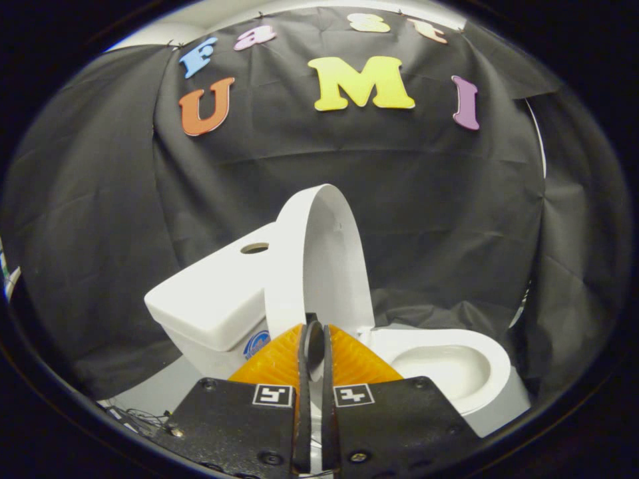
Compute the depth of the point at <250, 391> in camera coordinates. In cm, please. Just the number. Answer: 6.2
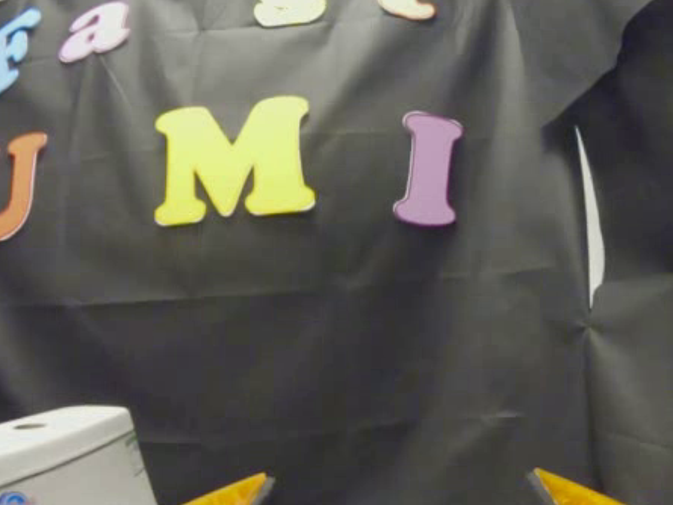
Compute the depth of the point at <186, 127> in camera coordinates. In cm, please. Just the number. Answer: 120.4
